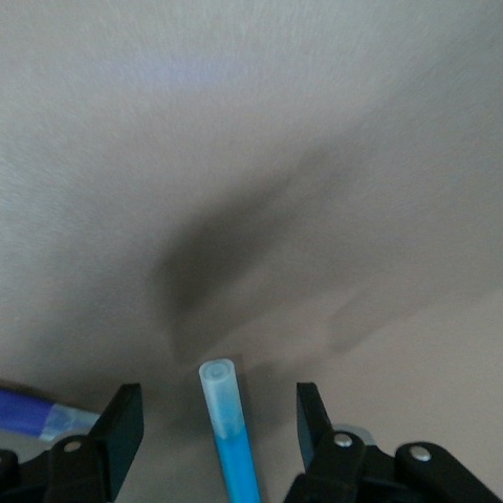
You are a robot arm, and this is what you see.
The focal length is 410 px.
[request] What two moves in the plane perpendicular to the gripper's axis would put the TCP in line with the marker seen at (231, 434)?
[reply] 4 millimeters to the right, 24 millimeters down
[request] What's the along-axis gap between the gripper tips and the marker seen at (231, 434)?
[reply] 16 millimeters
